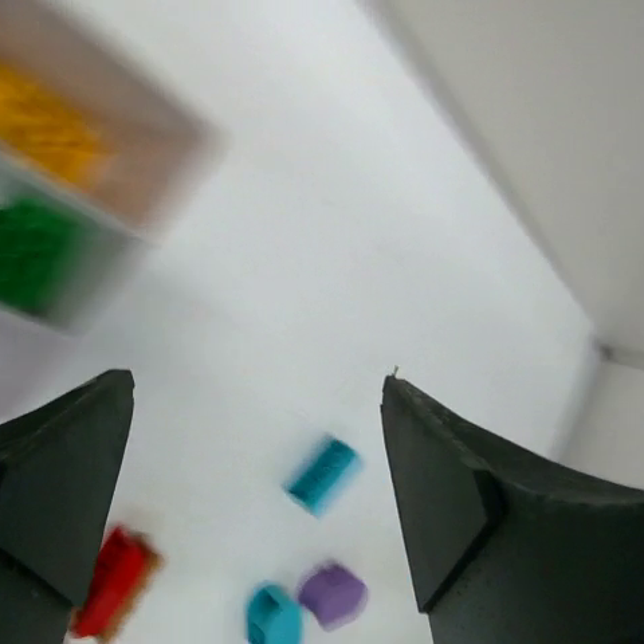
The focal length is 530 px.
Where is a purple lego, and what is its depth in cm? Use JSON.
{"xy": [333, 593], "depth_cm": 47.4}
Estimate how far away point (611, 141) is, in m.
0.420
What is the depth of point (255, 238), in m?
0.380
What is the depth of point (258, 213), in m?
0.378
